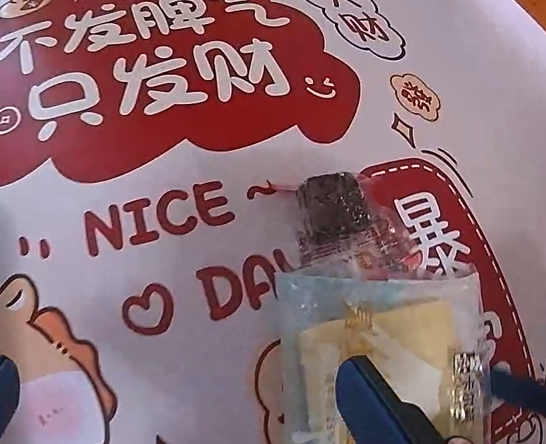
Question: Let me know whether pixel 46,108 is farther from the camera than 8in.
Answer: Yes.

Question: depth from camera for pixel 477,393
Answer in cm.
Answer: It's 18.8cm away.

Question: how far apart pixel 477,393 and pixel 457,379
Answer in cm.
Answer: Best guess: 1.6cm.

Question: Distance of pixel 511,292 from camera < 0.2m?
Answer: No.

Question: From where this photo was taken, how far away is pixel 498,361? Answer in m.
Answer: It's 0.238m away.

